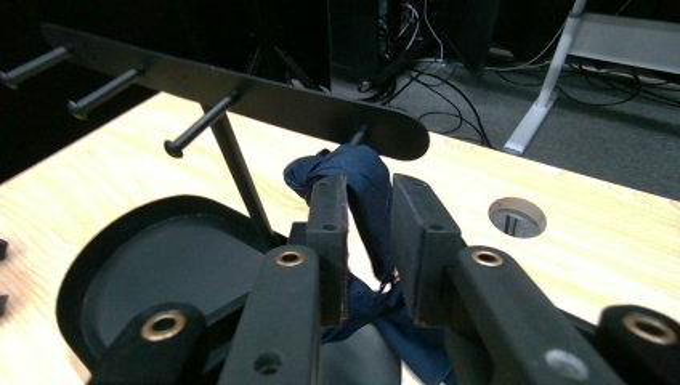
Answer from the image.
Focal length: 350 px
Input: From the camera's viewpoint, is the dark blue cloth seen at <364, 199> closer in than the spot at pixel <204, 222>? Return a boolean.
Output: True
